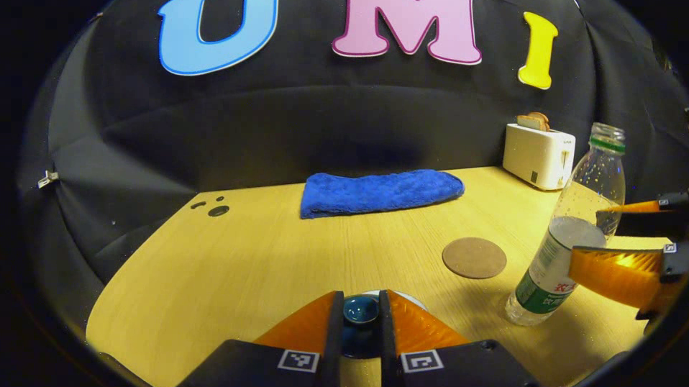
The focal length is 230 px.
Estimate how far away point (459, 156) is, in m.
0.605
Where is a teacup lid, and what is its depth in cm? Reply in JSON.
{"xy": [360, 308], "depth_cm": 12.4}
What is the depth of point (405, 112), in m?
0.516
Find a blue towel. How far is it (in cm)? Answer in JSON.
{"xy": [379, 190], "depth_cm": 51.3}
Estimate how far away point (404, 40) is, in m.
0.409
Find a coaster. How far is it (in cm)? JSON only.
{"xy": [474, 257], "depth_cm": 28.9}
